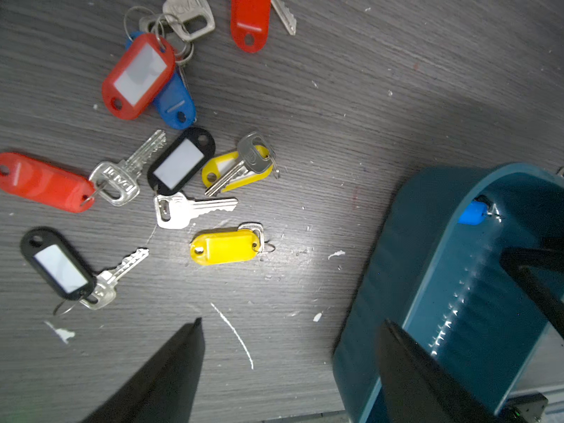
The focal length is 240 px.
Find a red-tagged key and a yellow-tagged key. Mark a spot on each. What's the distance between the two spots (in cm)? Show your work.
Red-tagged key: pixel (24, 177), depth: about 12.9 cm
Yellow-tagged key: pixel (224, 247), depth: about 16.9 cm
Gap across the image: about 10.8 cm
Depth gap = 16.9 - 12.9 = 4.0 cm
Distance = sqrt(gap across the image^2 + depth gap^2) = sqrt(10.8^2 + 4.0^2) = 11.5 cm
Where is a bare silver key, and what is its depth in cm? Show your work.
Pixel: (177, 210)
Edge pixels: (156, 213), (237, 203)
Span in the image = sqrt((237 - 156)^2 + (213 - 203)^2) = 82 px
Actual span: about 5.3 cm
Depth = focal length * actual span / span in the image = 240 * 5.3 / 82 = 15.5 cm
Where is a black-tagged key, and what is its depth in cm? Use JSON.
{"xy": [50, 254], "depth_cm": 14.3}
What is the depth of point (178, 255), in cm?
16.9
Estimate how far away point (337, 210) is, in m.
0.193
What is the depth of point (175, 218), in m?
0.159
